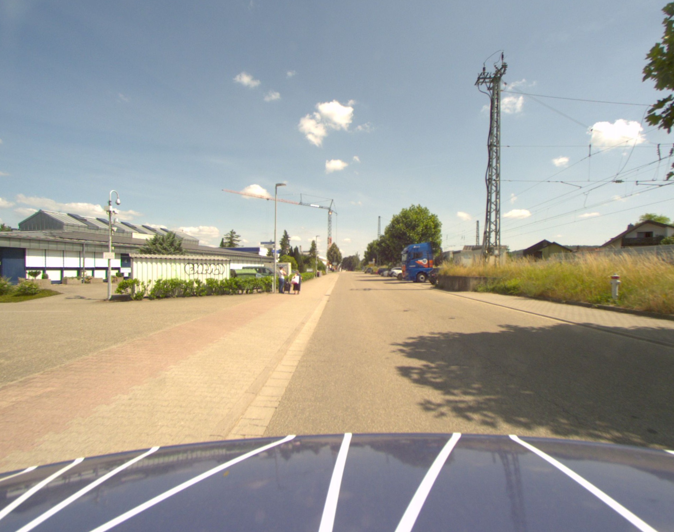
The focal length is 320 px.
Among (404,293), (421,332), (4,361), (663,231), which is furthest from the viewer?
(663,231)

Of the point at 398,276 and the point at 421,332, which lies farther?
the point at 398,276

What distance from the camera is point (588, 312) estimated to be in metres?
10.7

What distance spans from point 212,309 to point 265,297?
484 centimetres

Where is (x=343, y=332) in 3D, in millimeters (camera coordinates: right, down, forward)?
(201, 1793, 8635)

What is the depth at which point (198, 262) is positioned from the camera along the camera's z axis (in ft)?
56.3

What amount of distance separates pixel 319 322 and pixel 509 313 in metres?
6.83

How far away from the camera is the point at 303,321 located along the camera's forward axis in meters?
9.99

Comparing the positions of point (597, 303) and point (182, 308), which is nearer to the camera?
point (597, 303)

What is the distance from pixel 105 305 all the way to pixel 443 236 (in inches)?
1332

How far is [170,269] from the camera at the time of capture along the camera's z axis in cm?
1643

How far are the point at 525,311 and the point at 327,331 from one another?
7763 millimetres

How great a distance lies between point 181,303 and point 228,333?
8.26 meters

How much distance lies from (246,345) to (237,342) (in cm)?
36

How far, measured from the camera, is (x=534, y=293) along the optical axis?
44.6 feet

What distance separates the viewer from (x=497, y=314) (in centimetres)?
1113

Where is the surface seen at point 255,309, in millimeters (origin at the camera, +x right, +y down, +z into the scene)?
(-3072, 1675, 12392)

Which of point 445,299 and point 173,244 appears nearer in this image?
point 445,299

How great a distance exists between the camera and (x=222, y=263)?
17778 millimetres

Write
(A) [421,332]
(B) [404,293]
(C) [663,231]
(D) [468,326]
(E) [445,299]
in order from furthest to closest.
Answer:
1. (C) [663,231]
2. (B) [404,293]
3. (E) [445,299]
4. (D) [468,326]
5. (A) [421,332]

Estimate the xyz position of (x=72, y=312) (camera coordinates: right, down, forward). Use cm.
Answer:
(-1035, 183, 1303)

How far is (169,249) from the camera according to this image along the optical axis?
90.6 feet

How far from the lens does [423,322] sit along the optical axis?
986cm
